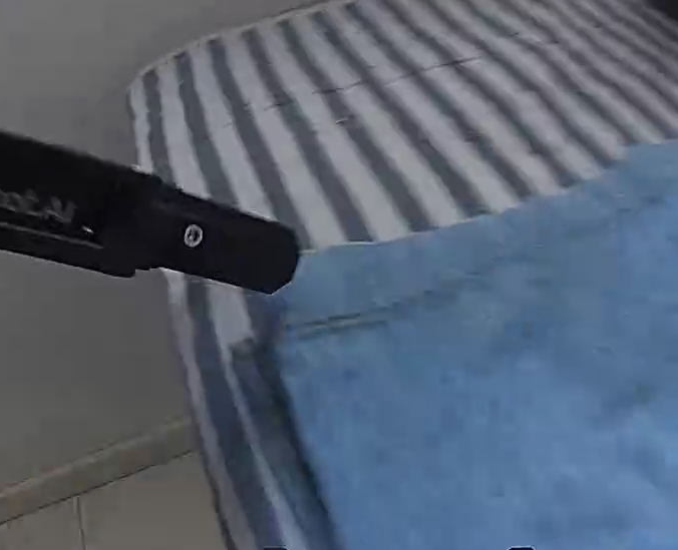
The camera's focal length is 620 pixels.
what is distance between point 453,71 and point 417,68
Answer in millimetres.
about 18 mm
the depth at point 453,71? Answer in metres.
about 0.29 m
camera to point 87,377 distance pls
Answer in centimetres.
about 68 cm
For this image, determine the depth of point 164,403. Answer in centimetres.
about 75 cm
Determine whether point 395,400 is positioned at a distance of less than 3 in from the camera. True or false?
false
